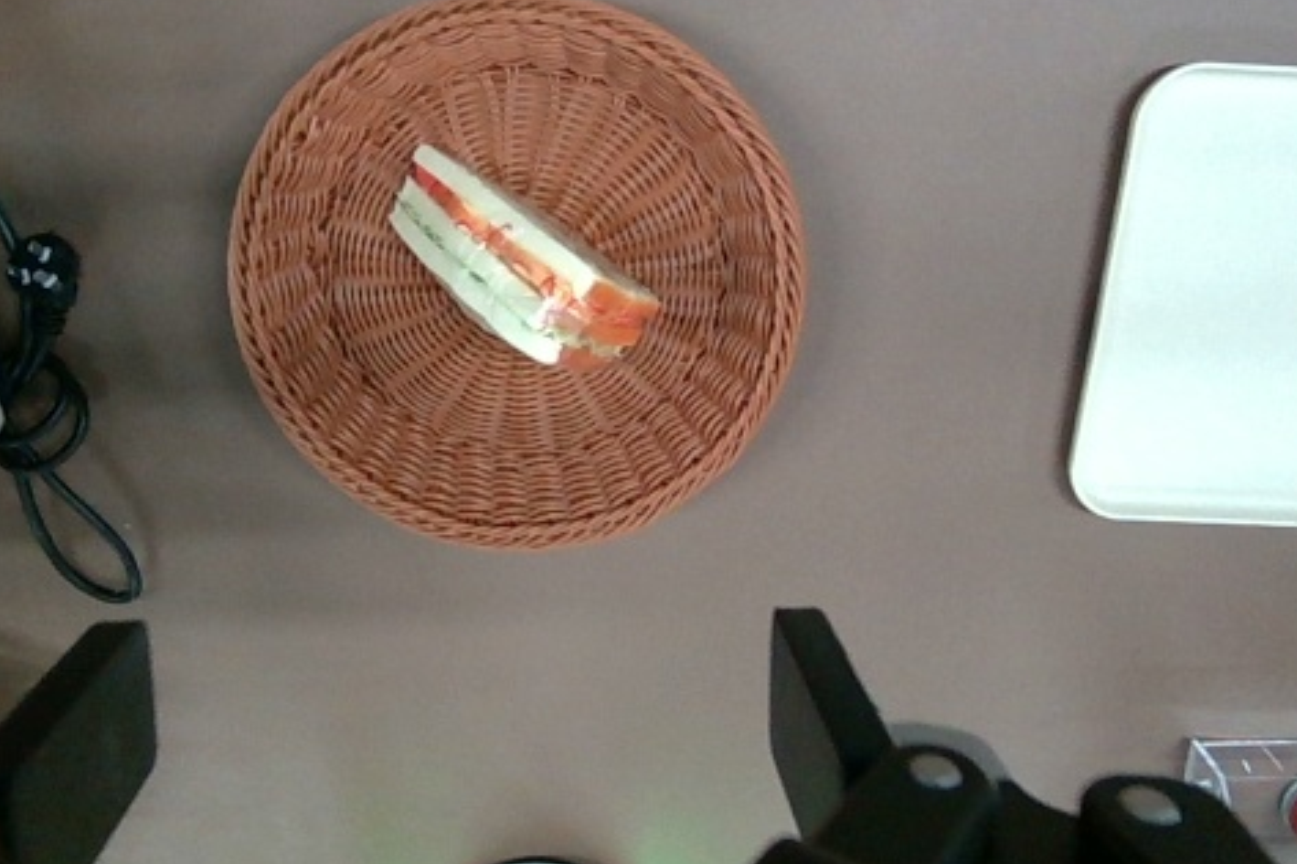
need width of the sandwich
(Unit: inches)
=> Around 2.2 inches, I'd say.
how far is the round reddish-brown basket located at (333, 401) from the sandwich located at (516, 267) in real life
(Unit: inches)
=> Looks like 6.1 inches.
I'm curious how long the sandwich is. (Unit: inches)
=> I make the sandwich about 5.6 inches.
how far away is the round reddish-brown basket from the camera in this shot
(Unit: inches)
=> Its depth is about 22.6 inches.
